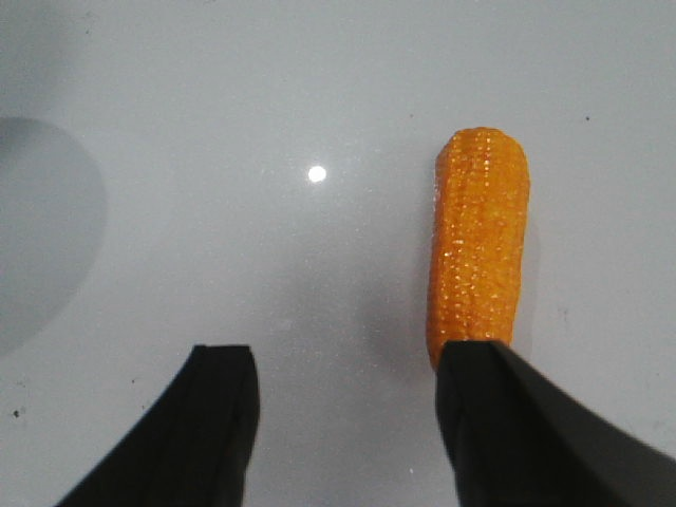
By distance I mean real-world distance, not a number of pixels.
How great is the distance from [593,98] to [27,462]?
0.36 m

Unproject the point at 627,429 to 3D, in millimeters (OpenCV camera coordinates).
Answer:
(131, 84, 235)

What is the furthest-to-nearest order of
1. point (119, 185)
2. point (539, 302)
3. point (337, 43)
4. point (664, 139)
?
point (337, 43)
point (119, 185)
point (664, 139)
point (539, 302)

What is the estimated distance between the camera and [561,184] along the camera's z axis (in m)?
0.29

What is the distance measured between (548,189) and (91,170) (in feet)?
0.90

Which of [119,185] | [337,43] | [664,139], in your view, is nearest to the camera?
[664,139]

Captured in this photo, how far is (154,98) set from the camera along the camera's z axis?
1.145 feet

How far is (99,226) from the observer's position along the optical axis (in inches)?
12.36

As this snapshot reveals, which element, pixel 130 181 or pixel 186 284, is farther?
pixel 130 181

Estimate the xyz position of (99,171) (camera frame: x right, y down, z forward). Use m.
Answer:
(-0.148, -0.044, 0.330)

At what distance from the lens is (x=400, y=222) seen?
290 millimetres

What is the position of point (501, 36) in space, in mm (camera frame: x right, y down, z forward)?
(106, -130, 332)

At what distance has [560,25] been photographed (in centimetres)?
32.9

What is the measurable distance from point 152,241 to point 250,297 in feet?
0.23

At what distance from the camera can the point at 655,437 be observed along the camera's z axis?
23.2 centimetres

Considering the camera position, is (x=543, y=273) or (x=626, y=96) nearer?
(x=543, y=273)

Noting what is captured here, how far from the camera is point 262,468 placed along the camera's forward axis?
249 mm

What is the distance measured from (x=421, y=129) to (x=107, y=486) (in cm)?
27.5

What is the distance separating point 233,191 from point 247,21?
0.14 metres

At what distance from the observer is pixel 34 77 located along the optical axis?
0.37m

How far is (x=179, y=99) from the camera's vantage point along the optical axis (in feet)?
1.14

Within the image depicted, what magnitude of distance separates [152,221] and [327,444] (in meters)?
0.16

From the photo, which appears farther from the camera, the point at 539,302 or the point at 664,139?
the point at 664,139
